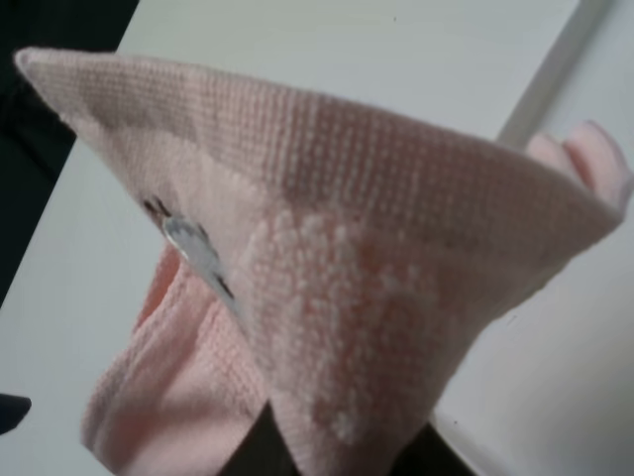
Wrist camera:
Prompt: What's the difference between how far point (x=229, y=44) is and how far point (x=492, y=121) is from the camera?
Response: Roughly 149 millimeters

Prompt: I want to know how far point (x=538, y=58) is from the camera.
Response: Roughly 286 millimeters

Prompt: which one closer to camera, point (x=84, y=327) or point (x=606, y=284)?
Response: Point (x=606, y=284)

Prompt: Of point (x=608, y=124) and point (x=120, y=201), which sits deeper in the scene?
Response: Point (x=120, y=201)

